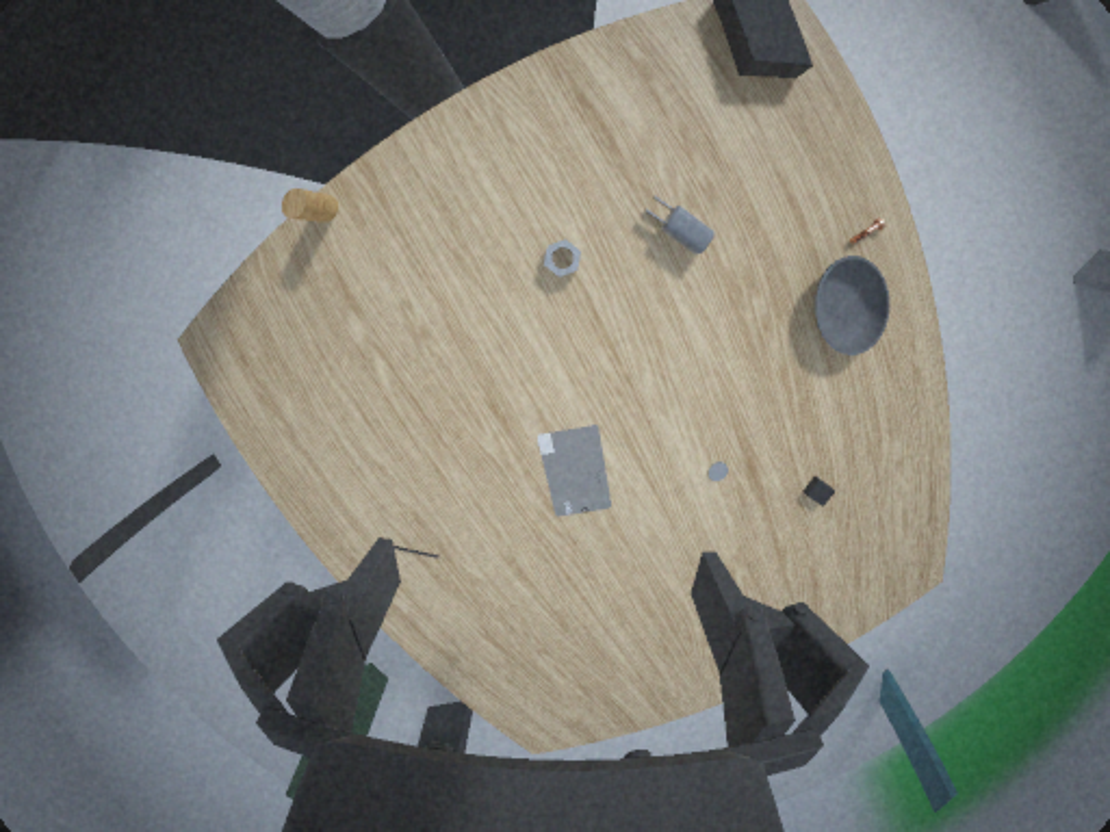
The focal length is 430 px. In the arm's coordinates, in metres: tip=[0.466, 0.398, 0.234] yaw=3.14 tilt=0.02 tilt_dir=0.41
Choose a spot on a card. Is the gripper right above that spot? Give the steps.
Card: at (575, 471)
Spot straight below the gripper: (559, 377)
Error right in the picture ≈ 0.017 m
Error up in the picture ≈ -0.086 m
Picture right, in the arm's axes = (cos(yaw), sin(yaw)) = (cos(3.14), sin(3.14)) = (-1.000, 0.002)
Picture up, in the arm's axes = (-sin(yaw), cos(yaw)) = (-0.002, -1.000)
Move = error right · picture right + error up · picture up = 0.017 · (-1.000, 0.002) + (-0.086) · (-0.002, -1.000) = (-0.017, 0.086) m
Goal = tip + move = (0.466, 0.398) + (-0.017, 0.086) = (0.449, 0.484) m
Length of the move = √((-0.017)² + 0.086²) = 0.088 m
Lined up (within 0.02 m)? 0.088 ≥ 0.02, so no
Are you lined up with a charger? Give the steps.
Charger: at (686, 228)
Spot straight below the gripper: (559, 377)
Error right in the picture ≈ 0.090 m
Error up in the picture ≈ 0.127 m
Picture right, in the arm's axes = (cos(yaw), sin(yaw)) = (cos(3.14), sin(3.14)) = (-1.000, 0.002)
Picture up, in the arm's axes = (-sin(yaw), cos(yaw)) = (-0.002, -1.000)
Move = error right · picture right + error up · picture up = 0.090 · (-1.000, 0.002) + 0.127 · (-0.002, -1.000) = (-0.090, -0.127) m
Goal = tip + move = (0.466, 0.398) + (-0.090, -0.127) = (0.376, 0.271) m
Length of the move = √((-0.090)² + (-0.127)²) = 0.156 m
Lined up (within 0.02 m)? 0.156 ≥ 0.02, so no
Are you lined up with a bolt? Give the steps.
Bolt: at (866, 232)
Spot straight below the gripper: (559, 377)
Error right in the picture ≈ 0.270 m
Error up in the picture ≈ 0.157 m
Picture right, in the arm's axes = (cos(yaw), sin(yaw)) = (cos(3.14), sin(3.14)) = (-1.000, 0.002)
Picture up, in the arm's axes = (-sin(yaw), cos(yaw)) = (-0.002, -1.000)
Move = error right · picture right + error up · picture up = 0.270 · (-1.000, 0.002) + 0.157 · (-0.002, -1.000) = (-0.270, -0.156) m
Goal = tip + move = (0.466, 0.398) + (-0.270, -0.156) = (0.196, 0.242) m
Length of the move = √((-0.270)² + (-0.156)²) = 0.312 m
Lined up (within 0.02 m)? 0.312 ≥ 0.02, so no
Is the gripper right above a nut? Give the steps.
Nut: at (560, 245)
Spot straight below the gripper: (559, 377)
Error right in the picture ≈ -0.003 m
Error up in the picture ≈ 0.107 m
Picture right, in the arm's axes = (cos(yaw), sin(yaw)) = (cos(3.14), sin(3.14)) = (-1.000, 0.002)
Picture up, in the arm's axes = (-sin(yaw), cos(yaw)) = (-0.002, -1.000)
Move = error right · picture right + error up · picture up = -0.003 · (-1.000, 0.002) + 0.107 · (-0.002, -1.000) = (0.003, -0.107) m
Goal = tip + move = (0.466, 0.398) + (0.003, -0.107) = (0.469, 0.291) m
Length of the move = √(0.003² + (-0.107)²) = 0.107 m
Lined up (within 0.02 m)? 0.107 ≥ 0.02, so no
